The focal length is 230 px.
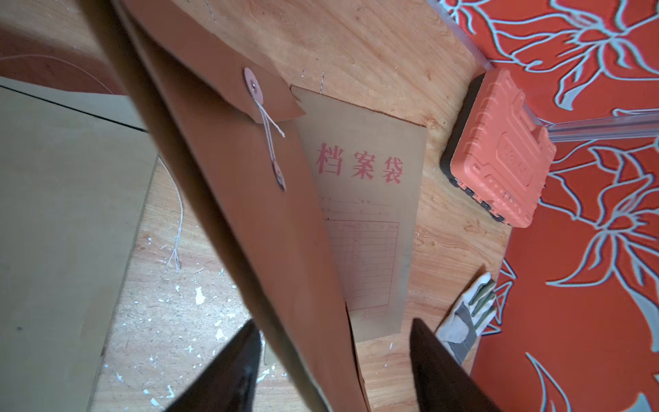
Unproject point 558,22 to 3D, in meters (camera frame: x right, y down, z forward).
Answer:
(0.355, -0.261, 0.364)

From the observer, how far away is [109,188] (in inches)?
8.46

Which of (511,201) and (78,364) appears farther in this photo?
(511,201)

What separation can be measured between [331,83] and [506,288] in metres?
0.667

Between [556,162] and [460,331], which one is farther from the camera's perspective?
[556,162]

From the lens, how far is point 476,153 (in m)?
0.376

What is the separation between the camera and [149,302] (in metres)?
0.243

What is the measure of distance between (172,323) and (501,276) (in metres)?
0.745

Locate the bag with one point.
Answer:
[249,185]

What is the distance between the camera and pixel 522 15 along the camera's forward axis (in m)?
0.371

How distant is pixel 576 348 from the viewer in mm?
484

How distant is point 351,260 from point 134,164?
0.281 metres

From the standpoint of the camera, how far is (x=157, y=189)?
0.770 feet

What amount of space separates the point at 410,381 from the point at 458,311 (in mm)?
163

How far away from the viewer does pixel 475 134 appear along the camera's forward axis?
0.376m

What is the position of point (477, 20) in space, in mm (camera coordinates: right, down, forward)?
(251, -292, 403)

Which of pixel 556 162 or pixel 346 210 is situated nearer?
pixel 346 210

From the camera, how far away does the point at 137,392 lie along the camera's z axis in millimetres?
248

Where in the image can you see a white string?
[269,132]
